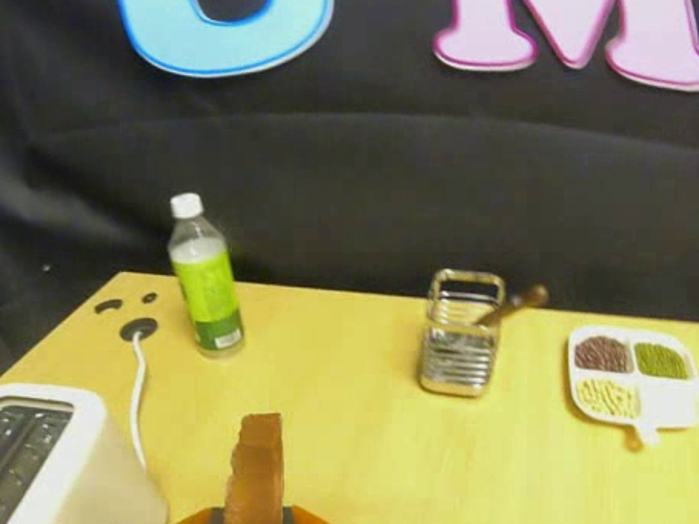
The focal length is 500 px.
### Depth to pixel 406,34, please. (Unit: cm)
~54.3 centimetres

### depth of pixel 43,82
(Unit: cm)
~66.1 centimetres

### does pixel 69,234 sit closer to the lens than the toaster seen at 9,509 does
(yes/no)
no

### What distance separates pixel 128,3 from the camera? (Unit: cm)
~57.3 centimetres

